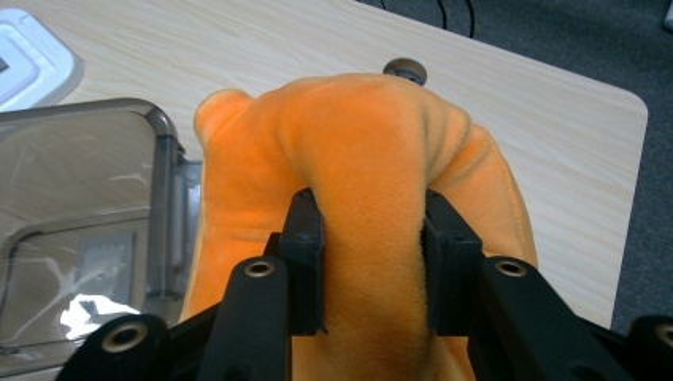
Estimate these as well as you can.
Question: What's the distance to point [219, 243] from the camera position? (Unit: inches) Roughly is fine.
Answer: 6in

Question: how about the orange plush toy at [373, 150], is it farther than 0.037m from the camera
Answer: Yes

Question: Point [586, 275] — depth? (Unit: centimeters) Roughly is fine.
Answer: 30cm

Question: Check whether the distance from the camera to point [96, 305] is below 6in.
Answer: No

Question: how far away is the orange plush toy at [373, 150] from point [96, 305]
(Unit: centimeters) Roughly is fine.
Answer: 32cm

